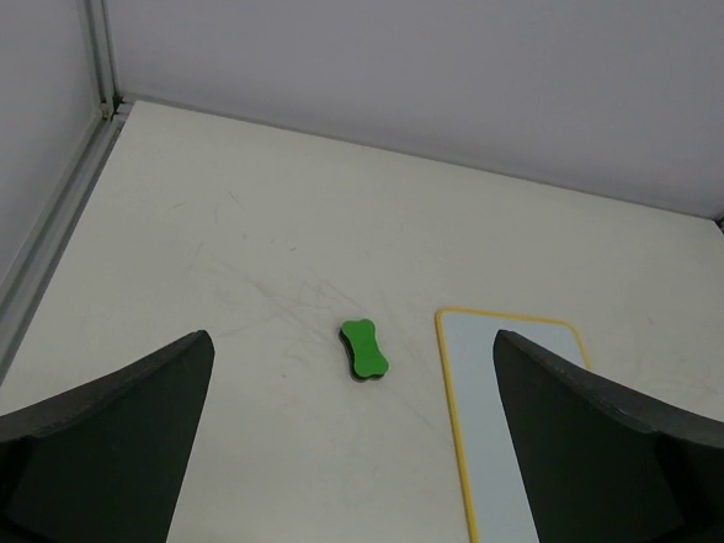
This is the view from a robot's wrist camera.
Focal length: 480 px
camera to the whiteboard at column 478, row 450 distance pls
Options: 52.0 cm | 28.7 cm | 15.8 cm | 94.4 cm
52.0 cm
camera to the eraser at column 365, row 350 distance pls
Options: 105.2 cm | 54.8 cm
54.8 cm
camera to the spot at column 4, row 138 distance pls
Options: 29.5 cm | 50.4 cm
50.4 cm
camera to the spot at column 555, row 84 distance pls
Options: 76.0 cm | 10.3 cm | 20.1 cm | 39.1 cm
76.0 cm
camera to the spot at column 531, row 48 distance pls
Options: 71.4 cm | 18.7 cm | 9.6 cm | 36.6 cm
71.4 cm
